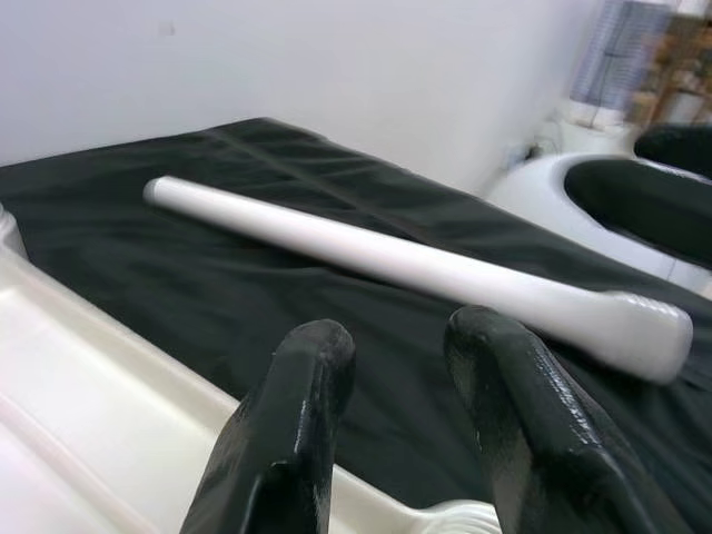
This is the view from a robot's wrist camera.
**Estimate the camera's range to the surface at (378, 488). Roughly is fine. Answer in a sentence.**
The distance between the lens and the surface at (378, 488) is 17 cm.

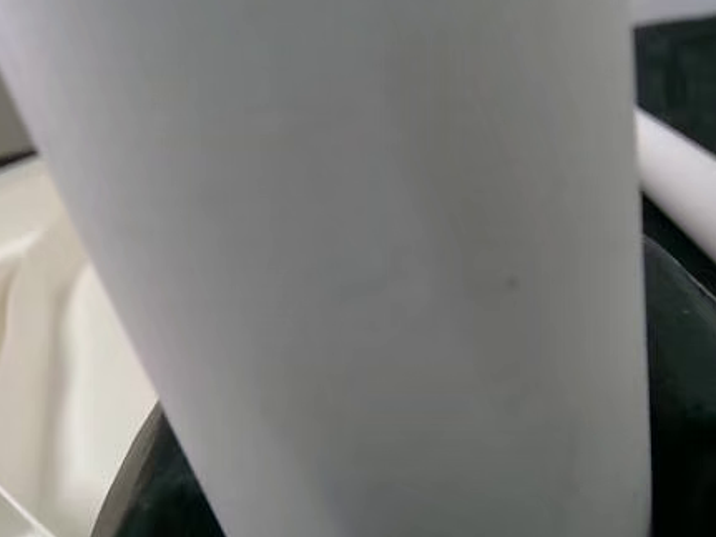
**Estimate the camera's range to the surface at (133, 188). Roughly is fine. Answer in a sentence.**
The distance between the lens and the surface at (133, 188) is 5 cm.

